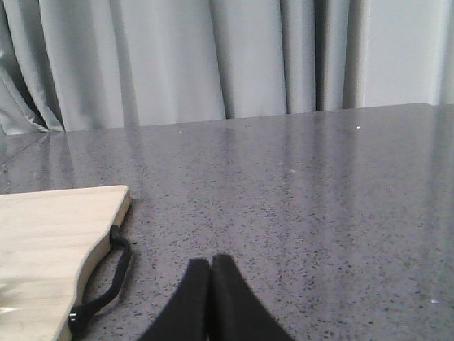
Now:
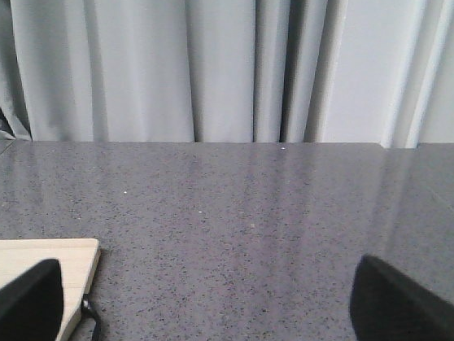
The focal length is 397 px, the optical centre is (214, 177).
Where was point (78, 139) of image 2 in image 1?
[109, 126]
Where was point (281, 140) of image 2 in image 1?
[317, 110]
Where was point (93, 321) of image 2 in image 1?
[122, 250]
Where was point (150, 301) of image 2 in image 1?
[184, 233]
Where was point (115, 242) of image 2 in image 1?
[147, 193]
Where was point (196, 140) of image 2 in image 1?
[227, 117]
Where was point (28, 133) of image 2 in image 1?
[61, 123]
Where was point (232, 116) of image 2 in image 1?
[263, 87]
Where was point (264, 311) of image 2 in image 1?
[313, 234]
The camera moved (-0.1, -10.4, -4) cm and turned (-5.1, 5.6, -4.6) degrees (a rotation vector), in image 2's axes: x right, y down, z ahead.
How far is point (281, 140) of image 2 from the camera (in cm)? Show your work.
Match in image 1: (317, 110)
Lens distortion: small
Without the rotation = (317, 110) rotated by (5.1, -5.6, 4.6) degrees = (284, 82)
Shift in y = 82 - 140 = -58 px
Pixels from centre = 82 - 177 = -95 px
Depth = (focal length * move down - pixels from centre * move ahead) / shift = (397 * (-10.4) - (-95) * (-4)) / (-58) = (-4128.8 - 380) / (-58) = -4508.8 / (-58) = 77.7 cm
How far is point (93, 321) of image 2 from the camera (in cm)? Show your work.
Match in image 1: (122, 250)
Lens distortion: small
Without the rotation = (122, 250) rotated by (5.1, -5.6, 4.6) degrees = (77, 206)
Shift in y = 206 - 321 = -115 px
Pixels from centre = 206 - 177 = 29 px
Depth = (focal length * move down - pixels from centre * move ahead) / shift = (397 * (-10.4) - 29 * (-4)) / (-115) = (-4128.8 - (-116)) / (-115) = -4012.8 / (-115) = 34.9 cm
